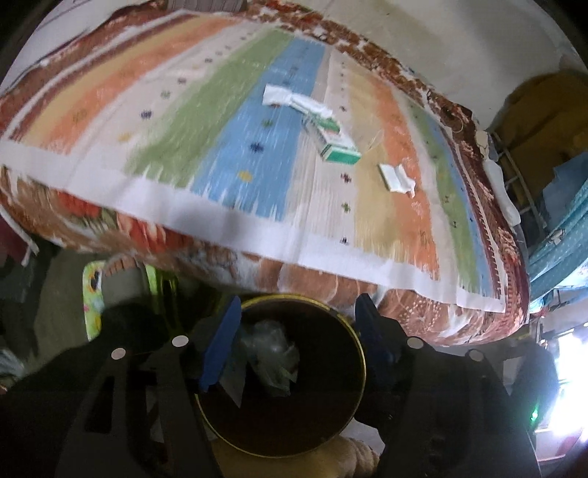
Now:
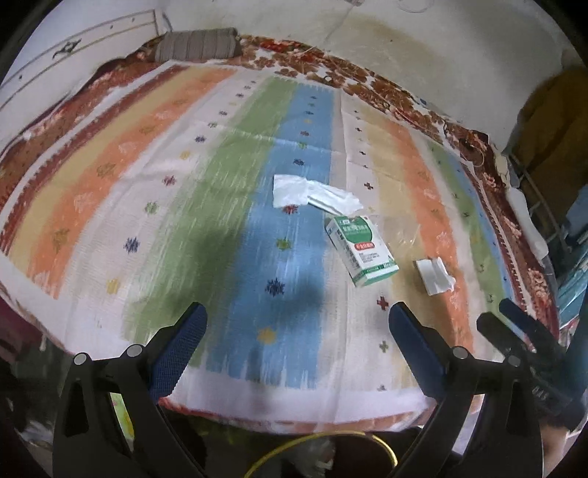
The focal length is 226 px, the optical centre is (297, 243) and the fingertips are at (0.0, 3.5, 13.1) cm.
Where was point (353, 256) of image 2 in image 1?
[321, 135]
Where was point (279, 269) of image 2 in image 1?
[261, 137]
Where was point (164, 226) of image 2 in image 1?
[174, 105]
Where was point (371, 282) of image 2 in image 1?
[336, 159]
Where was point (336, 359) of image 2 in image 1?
[301, 202]
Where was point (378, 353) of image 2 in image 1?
[341, 210]
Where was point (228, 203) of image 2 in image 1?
[226, 97]
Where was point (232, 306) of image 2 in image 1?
[220, 154]
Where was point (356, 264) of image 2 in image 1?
[324, 140]
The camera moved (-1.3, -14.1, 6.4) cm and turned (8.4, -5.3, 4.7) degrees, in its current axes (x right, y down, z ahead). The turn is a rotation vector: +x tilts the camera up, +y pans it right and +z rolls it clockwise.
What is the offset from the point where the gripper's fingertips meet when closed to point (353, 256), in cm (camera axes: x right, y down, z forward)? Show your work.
Match in image 1: (321, 135)
Lens distortion: too large to triangulate
Depth by eye ~ 28.0 cm
Right of the camera = (x - centre x) * depth / focal length = (353 - 297) * 28.0 / 226 = 6.9 cm
Down from the camera = (y - centre y) * depth / focal length = (256 - 243) * 28.0 / 226 = 1.6 cm
From the fingertips = (right, down, depth) - fingertips = (6.9, 1.6, 28.0) - (0.0, 3.5, 13.1) = (6.9, -1.9, 14.9) cm
Between the fingers? no
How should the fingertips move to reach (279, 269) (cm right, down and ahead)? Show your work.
Match in image 1: (261, 137)
Lens distortion: too large to triangulate
Depth by eye ~ 27.4 cm
Right of the camera = (x - centre x) * depth / focal length = (279 - 297) * 27.4 / 226 = -2.2 cm
Down from the camera = (y - centre y) * depth / focal length = (269 - 243) * 27.4 / 226 = 3.2 cm
From the fingertips = (right, down, depth) - fingertips = (-2.2, 3.2, 27.4) - (0.0, 3.5, 13.1) = (-2.2, -0.3, 14.3) cm
Between the fingers? no
